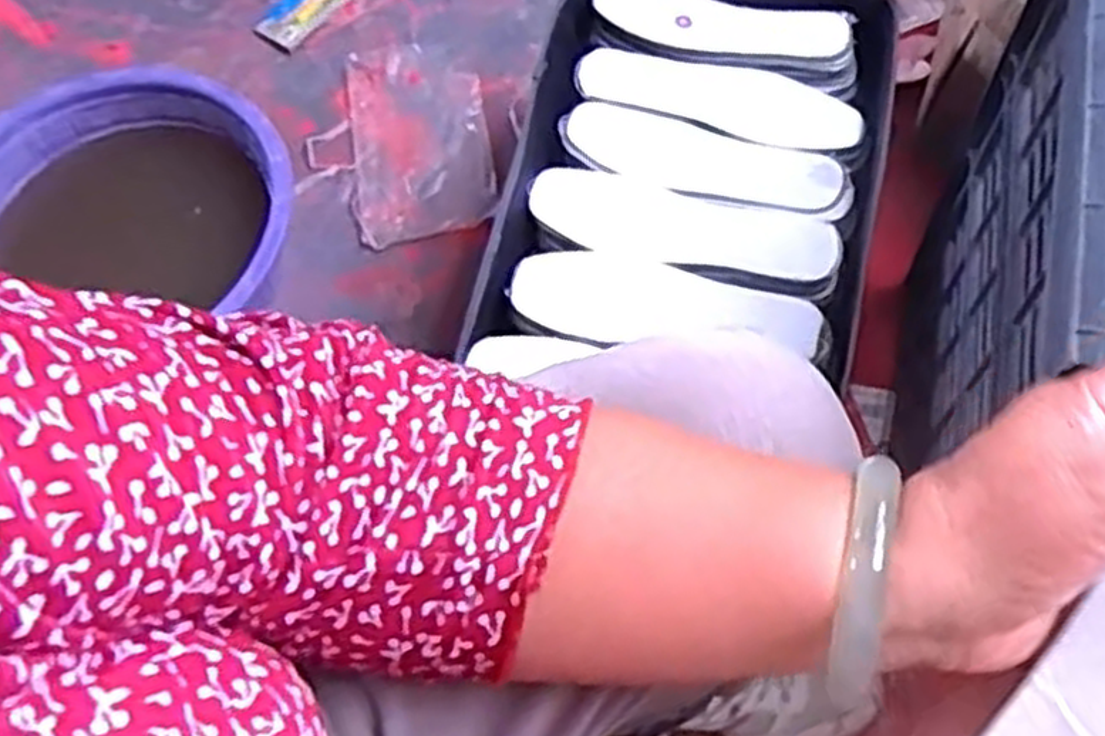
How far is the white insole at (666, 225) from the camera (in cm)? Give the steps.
Edge pixels: (528, 196), (841, 262)
True size ≈ 24.0 cm
Apparent size = √((841 − 528)² + (262 − 196)²) = 320 px
Focal length ≈ 1030 px
Depth = focal length × true size / apparent size = 1030 × 24.0 / 320 = 77.2 cm
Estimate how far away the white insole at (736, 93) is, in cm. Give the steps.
Edge pixels: (575, 69), (865, 129)
True size ≈ 24.7 cm
Apparent size = √((865 − 575)² + (129 − 69)²) = 296 px
Depth = focal length × true size / apparent size = 1030 × 24.7 / 296 = 85.9 cm
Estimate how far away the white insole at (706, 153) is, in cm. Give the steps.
Edge pixels: (558, 126), (851, 198)
True size ≈ 24.5 cm
Apparent size = √((851 − 558)² + (198 − 126)²) = 302 px
Depth = focal length × true size / apparent size = 1030 × 24.5 / 302 = 83.6 cm
